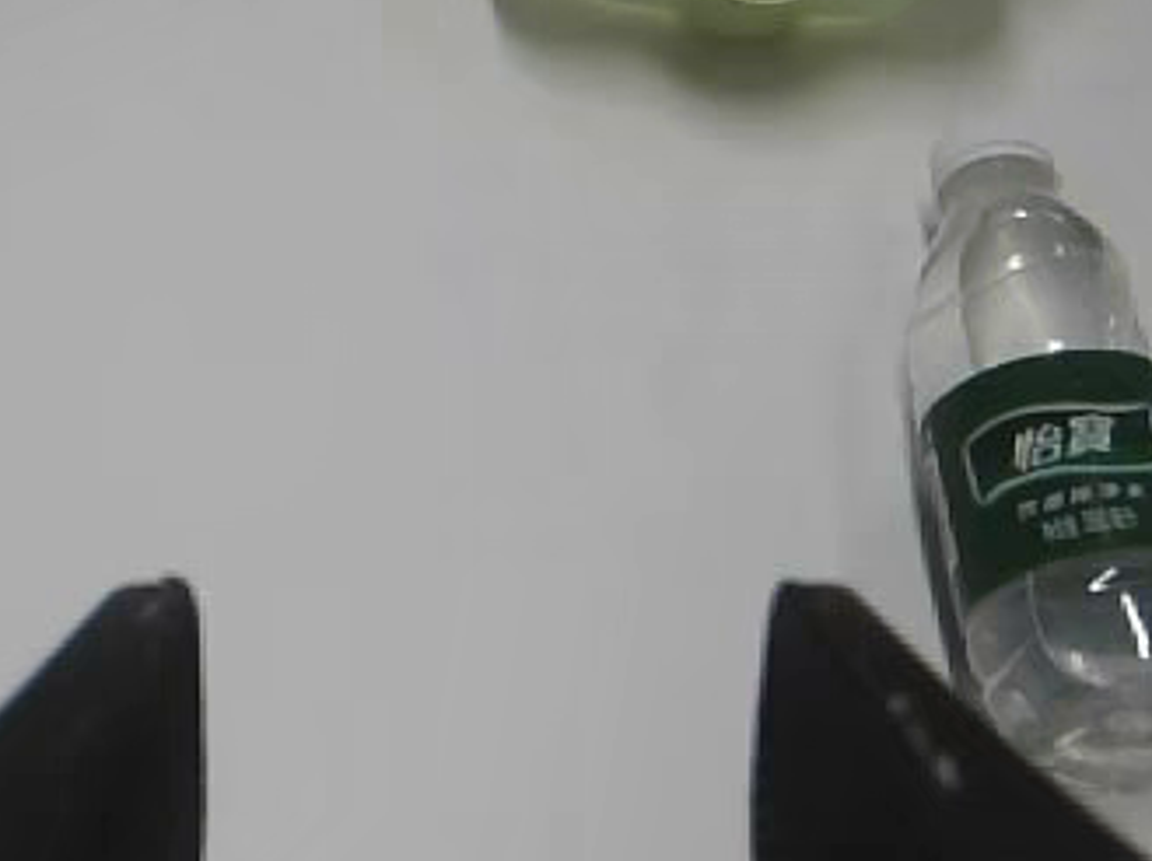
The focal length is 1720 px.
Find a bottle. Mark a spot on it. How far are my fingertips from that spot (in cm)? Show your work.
Where the fingertips would meet: at (469, 699), depth: about 12.0 cm
Bottle: at (1104, 589), depth: about 35.4 cm
Forward = object depth - fingertip depth = 35.4 - 12.0 = 23.4 cm
Right of the fingertips: about 13.4 cm
Down from the fingertips: about 3.9 cm
Straight-line distance = sqrt(forward^2 + right^2 + down^2) = sqrt(23.4^2 + 13.4^2 + 3.9^2) = 27.2 cm
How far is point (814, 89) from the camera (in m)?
0.528
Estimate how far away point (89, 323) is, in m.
0.457
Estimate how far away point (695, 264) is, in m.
0.477
